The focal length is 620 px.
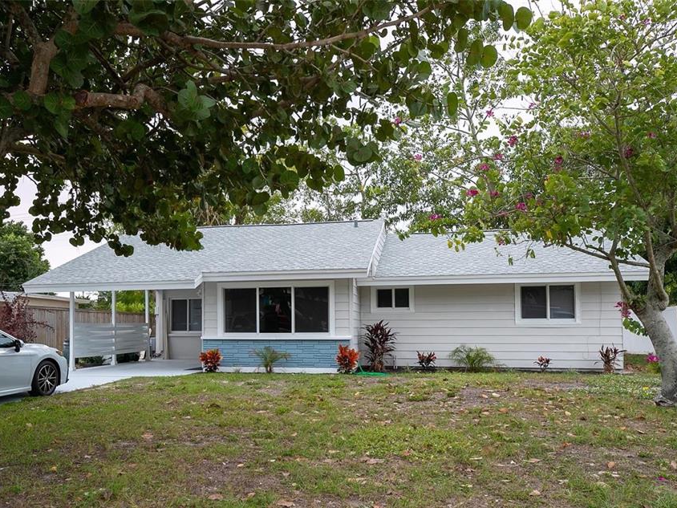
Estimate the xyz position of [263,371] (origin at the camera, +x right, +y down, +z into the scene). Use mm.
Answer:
(-1704, 2682, 14128)

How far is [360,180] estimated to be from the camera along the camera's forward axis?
26741 millimetres

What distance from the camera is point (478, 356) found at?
14342 mm

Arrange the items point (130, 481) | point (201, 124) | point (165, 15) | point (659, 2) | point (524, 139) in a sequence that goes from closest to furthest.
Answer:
point (165, 15) → point (201, 124) → point (130, 481) → point (659, 2) → point (524, 139)

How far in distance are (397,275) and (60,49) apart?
11494 millimetres

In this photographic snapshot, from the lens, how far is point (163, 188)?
5928mm

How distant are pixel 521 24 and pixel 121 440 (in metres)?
5.90

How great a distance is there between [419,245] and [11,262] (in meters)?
20.1

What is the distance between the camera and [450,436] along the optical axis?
679cm

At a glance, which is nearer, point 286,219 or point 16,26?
point 16,26

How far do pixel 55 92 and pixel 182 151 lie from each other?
5.06ft

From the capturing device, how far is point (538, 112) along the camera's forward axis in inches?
336

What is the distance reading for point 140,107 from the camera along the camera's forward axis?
15.5 feet

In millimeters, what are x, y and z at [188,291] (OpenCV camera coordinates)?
(-4293, 1076, 17765)

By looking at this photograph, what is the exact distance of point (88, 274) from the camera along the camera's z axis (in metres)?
15.5

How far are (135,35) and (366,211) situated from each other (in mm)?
22907

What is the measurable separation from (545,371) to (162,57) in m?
11.7

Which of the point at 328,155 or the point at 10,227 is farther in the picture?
the point at 10,227

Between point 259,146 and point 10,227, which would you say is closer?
point 259,146

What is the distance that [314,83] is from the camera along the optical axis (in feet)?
14.8

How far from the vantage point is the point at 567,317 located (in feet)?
47.3

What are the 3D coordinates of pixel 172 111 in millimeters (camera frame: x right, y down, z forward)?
(-1156, -992, 4344)

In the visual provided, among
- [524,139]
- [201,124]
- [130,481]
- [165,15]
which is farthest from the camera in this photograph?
[524,139]
